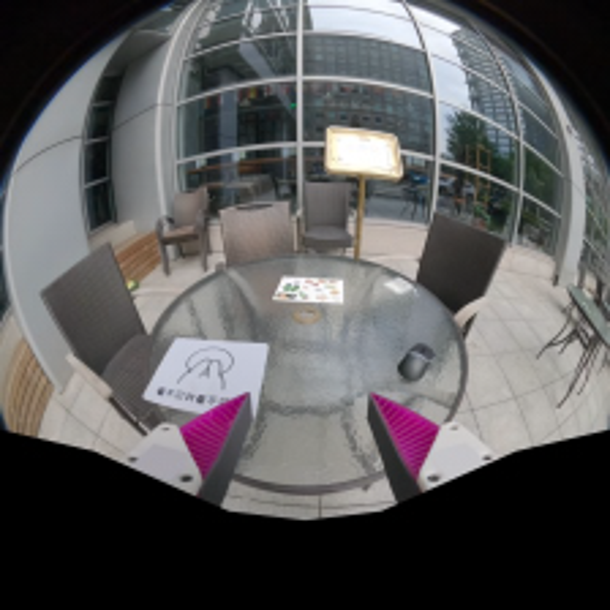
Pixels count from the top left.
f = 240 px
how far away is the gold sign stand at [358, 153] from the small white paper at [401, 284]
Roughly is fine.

Roughly 81 cm

